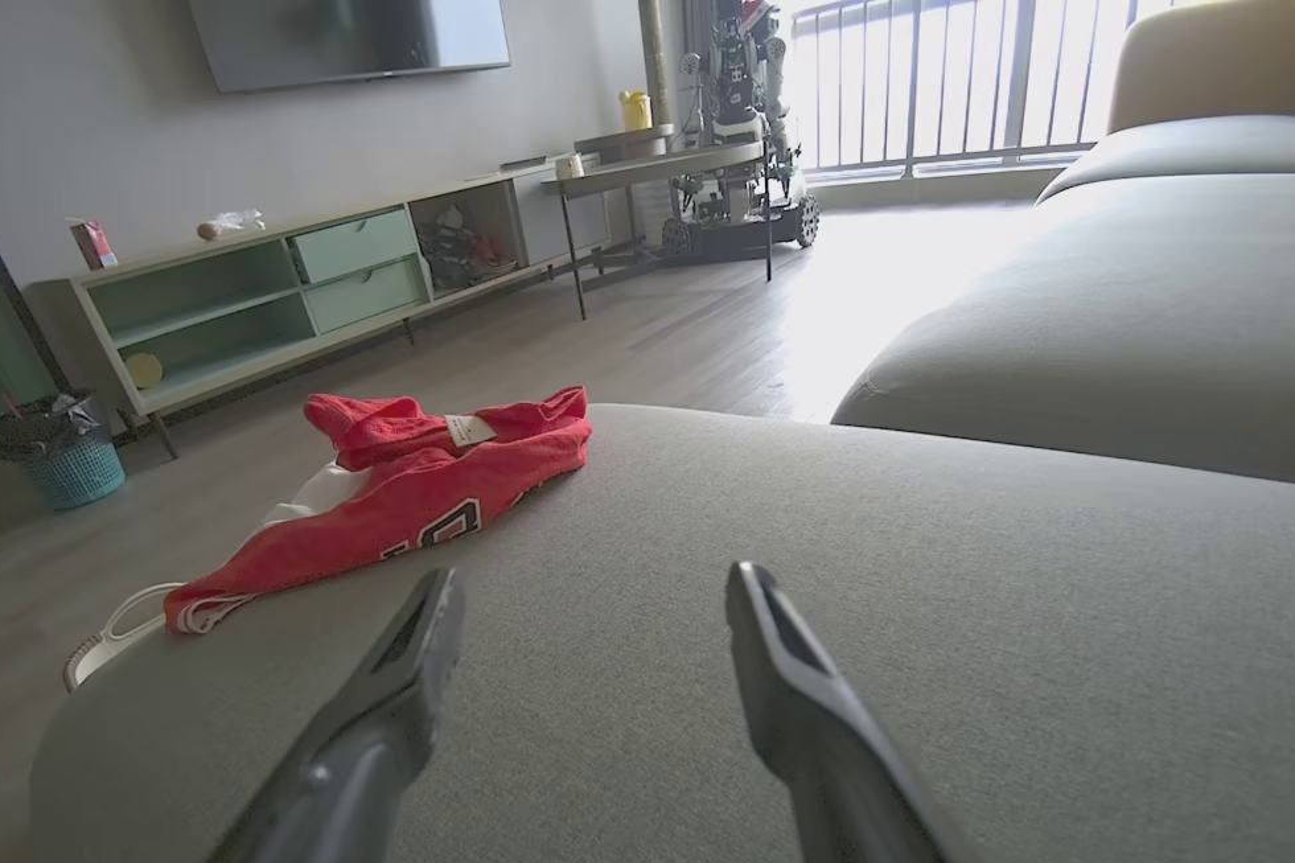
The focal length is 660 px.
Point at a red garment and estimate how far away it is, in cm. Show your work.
Position in the image: (439, 490)
Opposite edges: (334, 396), (393, 554)
Size in the image = √((393 - 334)² + (554 - 396)²) = 169 px
Physical size ≈ 10.6 cm
Depth = focal length · physical size / size in the image = 660 · 10.6 / 169 = 41.4 cm
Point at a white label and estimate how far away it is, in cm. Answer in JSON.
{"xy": [468, 431], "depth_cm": 43.2}
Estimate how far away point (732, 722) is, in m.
0.233
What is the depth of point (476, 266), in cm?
249.6
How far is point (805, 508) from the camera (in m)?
0.343
